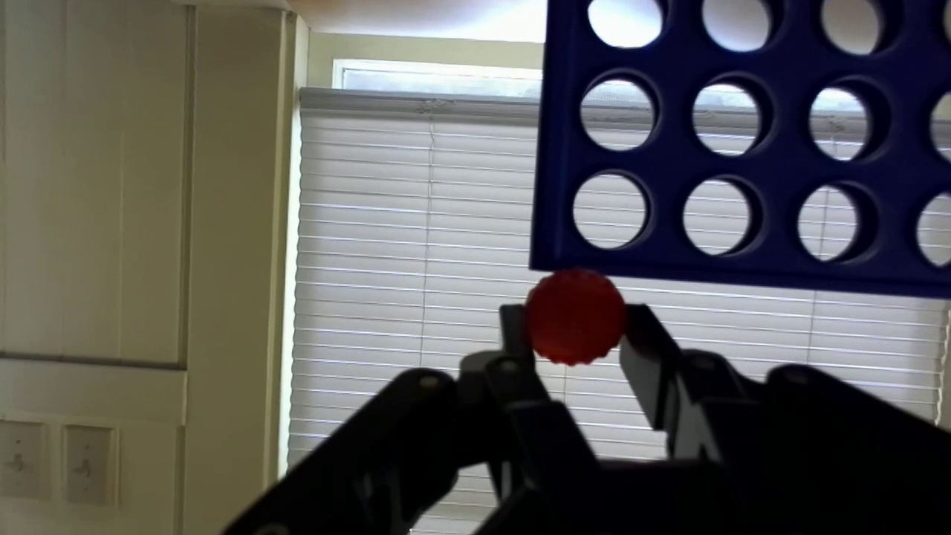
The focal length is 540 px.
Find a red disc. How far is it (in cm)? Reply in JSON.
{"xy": [576, 313], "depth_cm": 15.6}
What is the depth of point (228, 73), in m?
0.73
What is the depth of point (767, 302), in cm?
74.8
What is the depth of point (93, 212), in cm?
76.0
